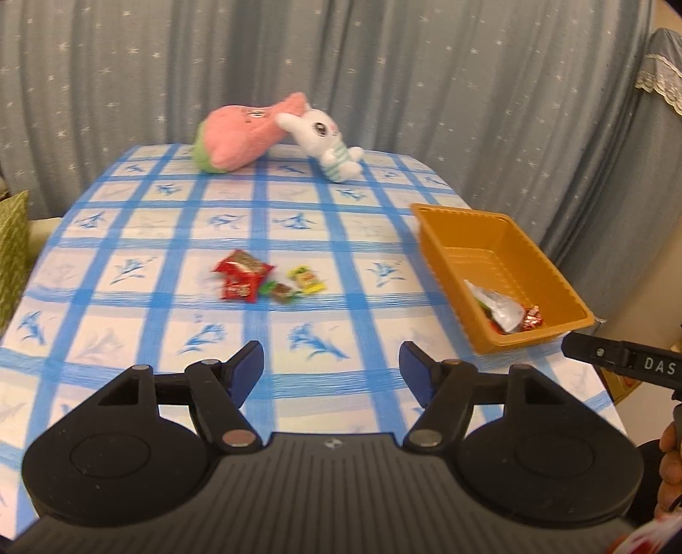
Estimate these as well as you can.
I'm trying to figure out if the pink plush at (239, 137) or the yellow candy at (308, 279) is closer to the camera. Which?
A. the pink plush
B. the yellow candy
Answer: B
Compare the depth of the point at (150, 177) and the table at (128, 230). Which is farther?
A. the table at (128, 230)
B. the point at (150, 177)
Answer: B
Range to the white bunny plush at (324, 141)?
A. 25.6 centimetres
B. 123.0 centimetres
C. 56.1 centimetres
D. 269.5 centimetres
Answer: C
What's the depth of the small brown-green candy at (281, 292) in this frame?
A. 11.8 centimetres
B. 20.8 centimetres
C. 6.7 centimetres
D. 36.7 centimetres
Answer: D
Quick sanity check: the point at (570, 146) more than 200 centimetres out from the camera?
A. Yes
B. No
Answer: B
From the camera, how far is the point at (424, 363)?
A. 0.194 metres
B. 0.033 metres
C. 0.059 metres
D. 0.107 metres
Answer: D
